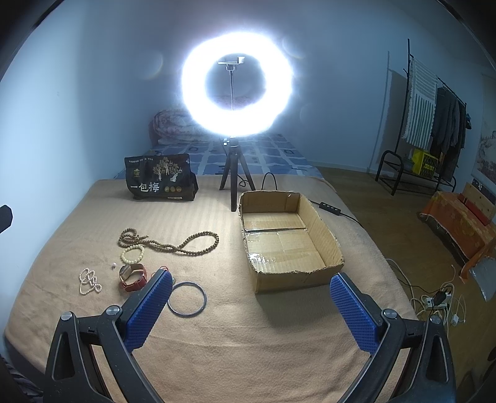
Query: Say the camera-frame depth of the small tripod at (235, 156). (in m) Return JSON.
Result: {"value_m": 0.509}
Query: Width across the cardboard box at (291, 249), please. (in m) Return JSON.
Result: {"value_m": 0.187}
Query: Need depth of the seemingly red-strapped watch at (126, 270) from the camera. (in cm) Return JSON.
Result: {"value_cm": 30.8}
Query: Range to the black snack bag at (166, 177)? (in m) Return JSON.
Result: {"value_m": 0.526}
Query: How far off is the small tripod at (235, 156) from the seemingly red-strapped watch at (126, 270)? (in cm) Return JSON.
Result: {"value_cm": 39.5}
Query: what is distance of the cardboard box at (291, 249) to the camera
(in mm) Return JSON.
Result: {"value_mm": 404}
